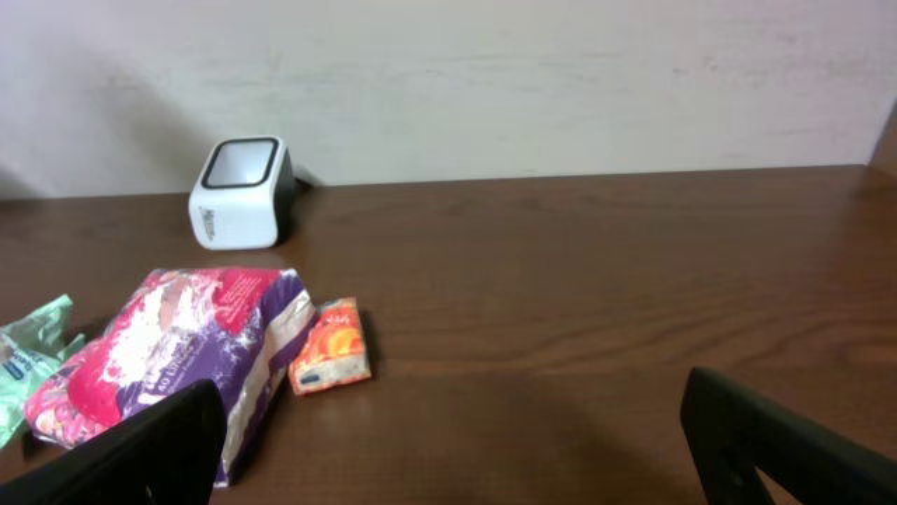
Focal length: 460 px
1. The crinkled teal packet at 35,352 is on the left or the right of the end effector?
left
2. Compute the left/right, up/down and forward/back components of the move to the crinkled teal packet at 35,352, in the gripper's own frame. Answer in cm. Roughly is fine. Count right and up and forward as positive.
(-26, -10, 16)
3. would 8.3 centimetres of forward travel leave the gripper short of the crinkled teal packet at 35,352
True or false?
True.
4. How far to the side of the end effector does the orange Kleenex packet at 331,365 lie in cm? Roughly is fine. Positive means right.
-7
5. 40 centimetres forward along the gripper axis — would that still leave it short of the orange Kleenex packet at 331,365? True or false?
False.
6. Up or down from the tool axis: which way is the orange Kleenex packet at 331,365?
down
